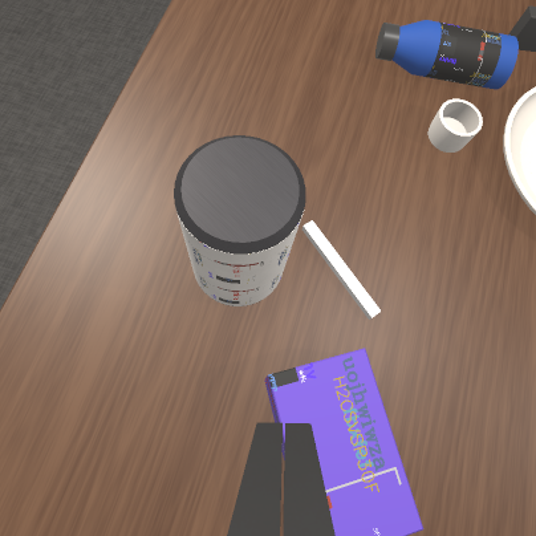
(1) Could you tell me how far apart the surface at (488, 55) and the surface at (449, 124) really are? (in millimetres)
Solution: 64 mm
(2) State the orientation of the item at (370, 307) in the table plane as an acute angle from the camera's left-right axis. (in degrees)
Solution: 56 degrees
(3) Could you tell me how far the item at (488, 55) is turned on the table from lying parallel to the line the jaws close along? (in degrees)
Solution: 6 degrees
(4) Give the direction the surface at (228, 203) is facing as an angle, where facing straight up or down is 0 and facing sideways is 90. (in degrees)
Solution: 0 degrees
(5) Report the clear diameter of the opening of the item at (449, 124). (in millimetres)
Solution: 31 mm
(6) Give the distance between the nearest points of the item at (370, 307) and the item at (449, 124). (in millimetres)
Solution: 134 mm
